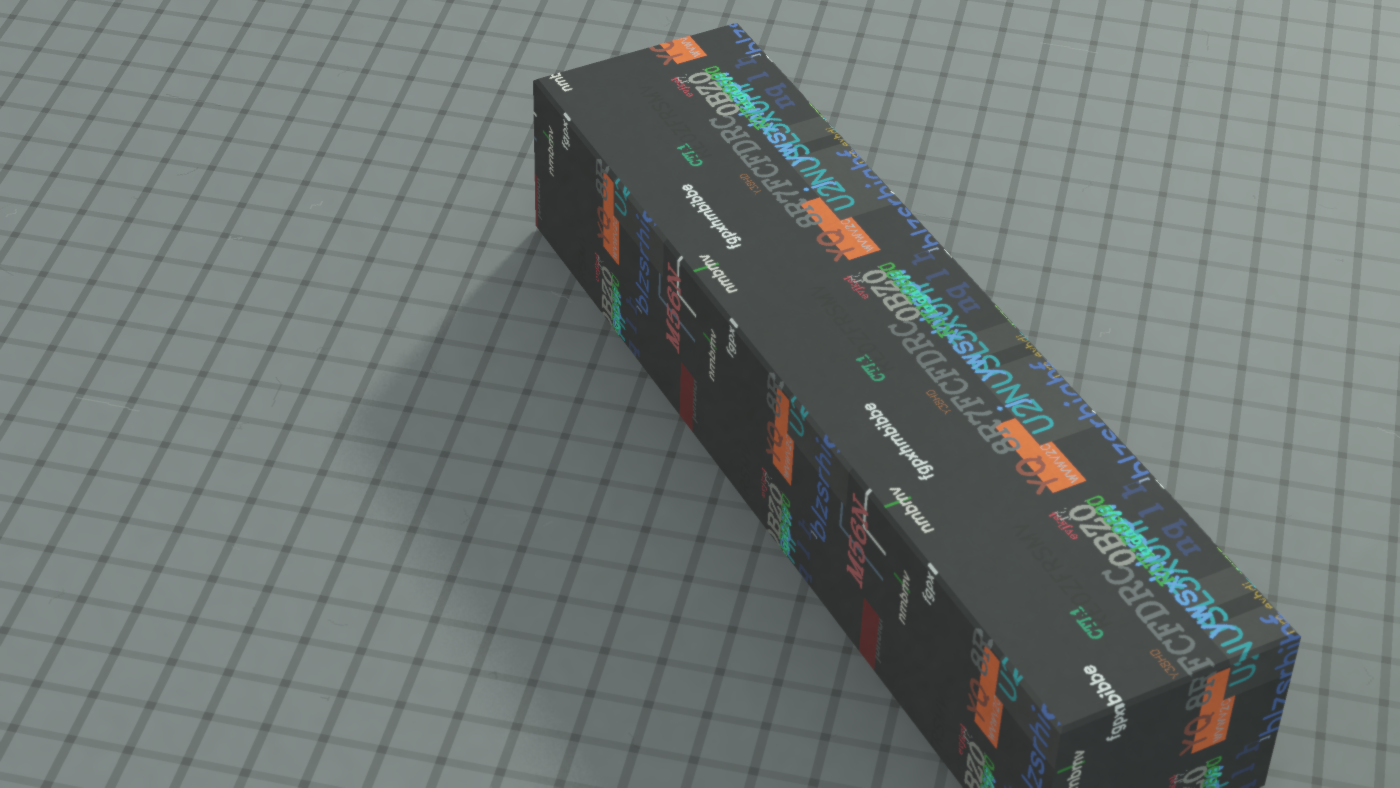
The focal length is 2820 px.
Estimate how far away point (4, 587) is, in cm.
53.3
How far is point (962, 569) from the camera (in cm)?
48.7
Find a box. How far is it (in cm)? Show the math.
Position in the image: (903, 435)
Endpoints: (778, 544), (1015, 326)
Span in the image = √((1015 - 778)² + (544 - 326)²) = 322 px
Real span ≈ 6.2 cm
Distance from the camera = focal length · real span / span in the image = 2820 · 6.2 / 322 = 54.3 cm
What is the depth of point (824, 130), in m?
0.579
